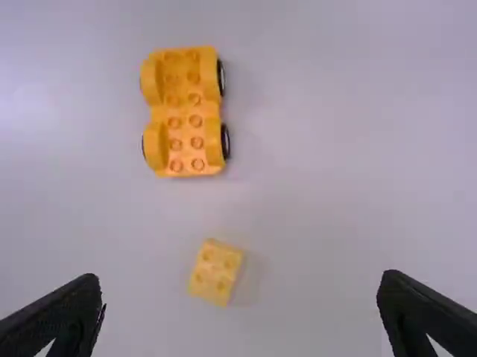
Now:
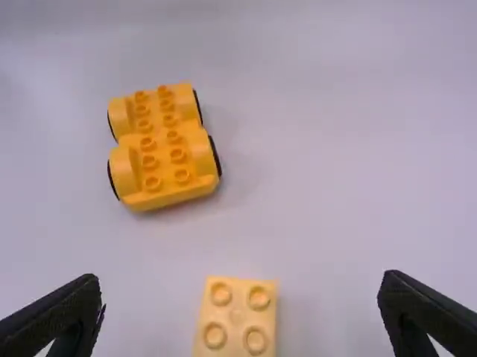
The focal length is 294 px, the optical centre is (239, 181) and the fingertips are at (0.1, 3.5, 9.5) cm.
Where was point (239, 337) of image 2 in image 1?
[214, 279]
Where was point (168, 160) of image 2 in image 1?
[188, 144]
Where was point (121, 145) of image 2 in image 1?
[152, 120]
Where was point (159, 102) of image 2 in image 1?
[186, 72]
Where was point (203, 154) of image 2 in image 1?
[214, 147]
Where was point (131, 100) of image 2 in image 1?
[161, 62]
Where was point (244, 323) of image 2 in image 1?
[218, 273]
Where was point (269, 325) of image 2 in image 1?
[231, 277]
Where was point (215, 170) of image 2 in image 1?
[222, 160]
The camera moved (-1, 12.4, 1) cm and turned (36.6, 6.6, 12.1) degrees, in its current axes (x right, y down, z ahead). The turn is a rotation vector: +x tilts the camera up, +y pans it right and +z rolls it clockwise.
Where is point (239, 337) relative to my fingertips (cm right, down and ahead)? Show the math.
Match in image 1: (214, 279)
Lens distortion: small
With the camera's turn undone = (214, 279) rotated by (-36.6, -6.6, -12.1) degrees = (215, 618)
Shift in y = 618 - 337 = 281 px
Pixels from centre = 618 - 181 = 437 px
Depth = (focal length * move down - pixels from centre * move ahead) / shift = (294 * 12.4 - 437 * 1) / 281 = (3645.6 - 437) / 281 = 3208.6 / 281 = 11.4 cm
Right of the camera = (x - centre x) * depth / focal length = (239 - 239) * 11.4 / 294 = 0.0 cm
Down from the camera = (y - centre y) * depth / focal length = (337 - 181) * 11.4 / 294 = 6.0 cm
From the fingertips = (right, down, depth) - fingertips = (0.0, 6.0, 11.4) - (0.1, 3.5, 9.5) = (-0.1, 2.5, 1.9) cm
Between the fingers? no
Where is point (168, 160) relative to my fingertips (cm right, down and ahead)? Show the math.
Match in image 1: (188, 144)
Lens distortion: small
With the camera's turn undone = (188, 144) rotated by (-36.6, -6.6, -12.1) degrees = (155, 367)
Shift in y = 367 - 160 = 207 px
Pixels from centre = 367 - 181 = 186 px
Depth = (focal length * move down - pixels from centre * move ahead) / shift = (294 * 12.4 - 186 * 1) / 207 = (3645.6 - 186) / 207 = 3459.6 / 207 = 16.7 cm
Right of the camera = (x - centre x) * depth / focal length = (168 - 239) * 16.7 / 294 = -4.0 cm
Down from the camera = (y - centre y) * depth / focal length = (160 - 181) * 16.7 / 294 = -1.2 cm
From the fingertips = (right, down, depth) - fingertips = (-4.0, -1.2, 16.7) - (0.1, 3.5, 9.5) = (-4.1, -4.7, 7.2) cm
Between the fingers? no
